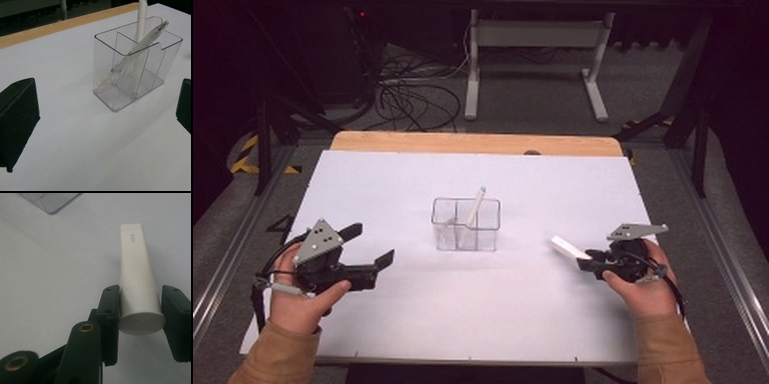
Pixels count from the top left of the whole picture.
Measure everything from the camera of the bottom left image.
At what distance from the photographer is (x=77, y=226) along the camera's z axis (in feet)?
0.671

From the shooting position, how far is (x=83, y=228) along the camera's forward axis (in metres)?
0.201

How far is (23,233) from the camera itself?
0.718 feet

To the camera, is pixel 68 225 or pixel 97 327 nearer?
pixel 97 327

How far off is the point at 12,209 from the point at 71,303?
6.75 inches

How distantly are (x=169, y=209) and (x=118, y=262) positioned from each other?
9.1cm

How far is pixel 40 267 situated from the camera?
0.188 meters

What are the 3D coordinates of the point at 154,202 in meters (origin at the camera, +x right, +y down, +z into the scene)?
(0.070, -0.102, 0.195)

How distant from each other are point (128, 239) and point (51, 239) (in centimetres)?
10.9

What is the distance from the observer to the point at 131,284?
0.094 meters

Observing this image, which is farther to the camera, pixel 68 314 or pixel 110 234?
pixel 110 234

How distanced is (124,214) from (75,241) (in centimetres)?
6.5

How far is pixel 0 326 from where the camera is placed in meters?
0.166

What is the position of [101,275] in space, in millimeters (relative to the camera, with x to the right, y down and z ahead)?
(6, -12, 165)

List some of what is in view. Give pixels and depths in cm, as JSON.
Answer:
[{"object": "white tube", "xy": [137, 273], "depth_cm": 9.7}]

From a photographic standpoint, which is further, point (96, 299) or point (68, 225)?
point (68, 225)

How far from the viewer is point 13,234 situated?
0.729 ft

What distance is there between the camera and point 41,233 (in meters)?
0.212
